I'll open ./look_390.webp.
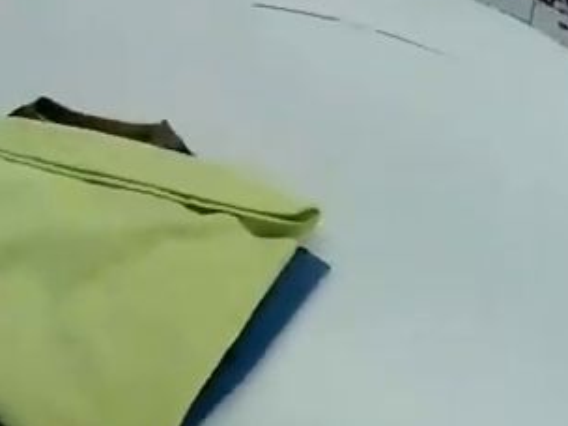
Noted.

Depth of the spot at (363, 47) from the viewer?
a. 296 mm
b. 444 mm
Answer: b. 444 mm
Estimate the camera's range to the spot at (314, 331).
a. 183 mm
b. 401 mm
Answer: a. 183 mm
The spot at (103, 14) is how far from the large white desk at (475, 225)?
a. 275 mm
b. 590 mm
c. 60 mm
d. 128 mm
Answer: b. 590 mm
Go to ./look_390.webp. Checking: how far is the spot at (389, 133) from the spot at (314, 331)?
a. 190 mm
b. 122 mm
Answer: a. 190 mm
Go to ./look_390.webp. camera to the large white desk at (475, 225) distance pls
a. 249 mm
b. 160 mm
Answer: a. 249 mm
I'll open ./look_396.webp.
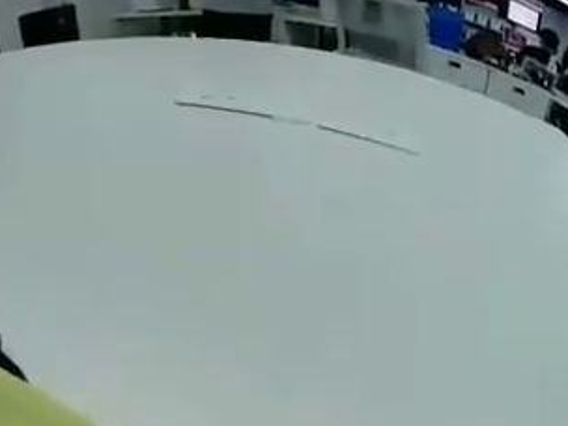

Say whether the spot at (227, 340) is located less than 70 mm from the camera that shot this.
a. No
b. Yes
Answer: a. No
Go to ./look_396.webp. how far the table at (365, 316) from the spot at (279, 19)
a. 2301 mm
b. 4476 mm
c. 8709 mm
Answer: a. 2301 mm
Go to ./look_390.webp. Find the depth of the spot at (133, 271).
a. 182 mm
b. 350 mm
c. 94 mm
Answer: a. 182 mm
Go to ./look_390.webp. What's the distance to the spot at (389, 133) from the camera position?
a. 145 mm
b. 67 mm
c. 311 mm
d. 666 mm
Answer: c. 311 mm
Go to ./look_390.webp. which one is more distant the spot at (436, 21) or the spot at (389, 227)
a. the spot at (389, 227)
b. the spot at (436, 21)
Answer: b. the spot at (436, 21)
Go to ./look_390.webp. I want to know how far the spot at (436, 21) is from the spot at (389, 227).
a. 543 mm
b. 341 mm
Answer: a. 543 mm
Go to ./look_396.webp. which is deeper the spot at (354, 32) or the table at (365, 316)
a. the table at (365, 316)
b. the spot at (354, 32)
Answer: b. the spot at (354, 32)
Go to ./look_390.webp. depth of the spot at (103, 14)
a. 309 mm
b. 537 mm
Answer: b. 537 mm
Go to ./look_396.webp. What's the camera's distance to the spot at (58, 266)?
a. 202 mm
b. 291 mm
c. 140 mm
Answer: a. 202 mm
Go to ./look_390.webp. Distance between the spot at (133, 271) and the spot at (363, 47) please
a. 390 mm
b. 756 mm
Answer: a. 390 mm
